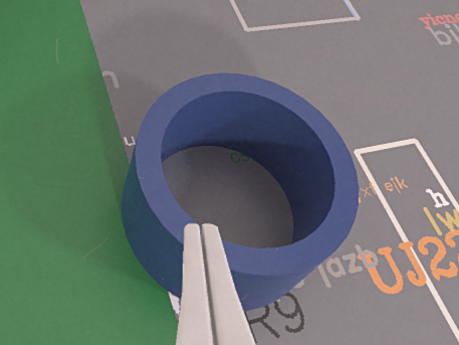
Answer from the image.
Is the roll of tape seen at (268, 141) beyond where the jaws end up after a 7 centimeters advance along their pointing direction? yes
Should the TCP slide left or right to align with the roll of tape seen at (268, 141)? right
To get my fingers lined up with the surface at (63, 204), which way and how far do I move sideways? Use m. left 0.05 meters
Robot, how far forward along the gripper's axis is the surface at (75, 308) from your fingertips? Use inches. 3 inches
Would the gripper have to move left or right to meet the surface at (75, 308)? left
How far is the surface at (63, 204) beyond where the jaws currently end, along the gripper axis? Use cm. 12 centimeters
